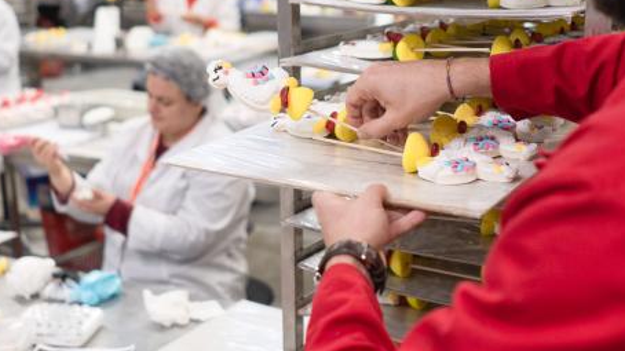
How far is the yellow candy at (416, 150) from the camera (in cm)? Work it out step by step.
Edges: (415, 131), (415, 174)
Real size ≈ 6.8 cm
Size in the image = 174 - 131 = 43 px
Focal length ≈ 970 px
Distance from the camera = focal length · real size / size in the image = 970 · 6.8 / 43 = 153.4 cm
